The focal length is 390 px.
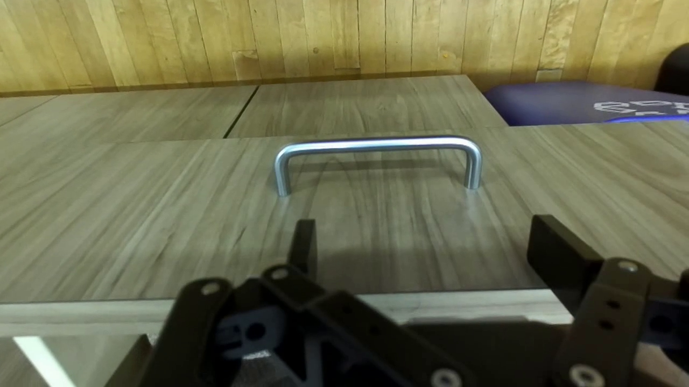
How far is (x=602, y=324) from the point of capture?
0.280 feet

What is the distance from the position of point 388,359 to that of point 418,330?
0.02 metres

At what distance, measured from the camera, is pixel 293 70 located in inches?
37.69

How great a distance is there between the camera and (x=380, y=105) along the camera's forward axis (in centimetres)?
69.8

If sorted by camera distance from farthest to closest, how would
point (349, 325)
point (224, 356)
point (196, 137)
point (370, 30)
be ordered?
point (370, 30), point (196, 137), point (224, 356), point (349, 325)

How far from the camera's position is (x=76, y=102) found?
0.78 metres

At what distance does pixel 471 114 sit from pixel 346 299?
60.1 centimetres

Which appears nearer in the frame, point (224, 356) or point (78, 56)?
point (224, 356)

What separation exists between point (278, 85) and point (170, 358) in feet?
2.64

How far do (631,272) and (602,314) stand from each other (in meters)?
0.03

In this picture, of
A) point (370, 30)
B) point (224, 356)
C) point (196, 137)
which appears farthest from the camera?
point (370, 30)

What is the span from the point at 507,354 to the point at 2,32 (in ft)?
4.15

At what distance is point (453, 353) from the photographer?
8.5 cm

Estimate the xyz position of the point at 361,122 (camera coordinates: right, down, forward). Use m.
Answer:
(0.023, -0.115, 0.634)

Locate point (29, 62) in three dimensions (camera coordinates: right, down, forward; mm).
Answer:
(-773, -320, 962)

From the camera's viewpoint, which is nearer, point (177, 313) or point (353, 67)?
point (177, 313)

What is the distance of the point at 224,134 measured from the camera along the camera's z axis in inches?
24.07

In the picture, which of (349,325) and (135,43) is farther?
(135,43)

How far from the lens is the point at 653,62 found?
901 millimetres

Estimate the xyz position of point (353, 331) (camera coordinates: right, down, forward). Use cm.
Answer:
(0.1, 3.0, 8.5)

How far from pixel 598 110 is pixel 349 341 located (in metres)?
0.62

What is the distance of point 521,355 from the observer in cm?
8.5

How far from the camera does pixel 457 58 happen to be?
926 mm
